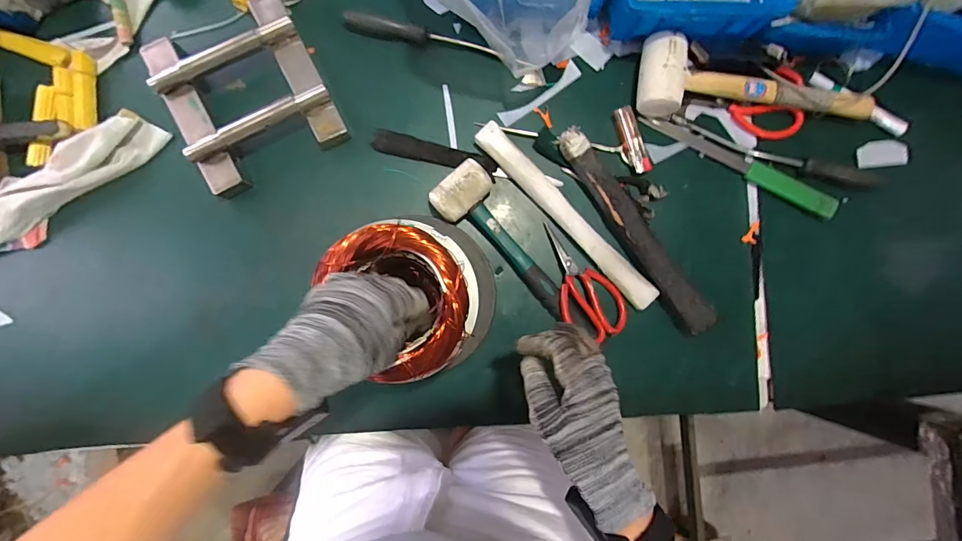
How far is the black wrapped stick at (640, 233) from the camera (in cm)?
53.1
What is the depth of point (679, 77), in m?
0.507
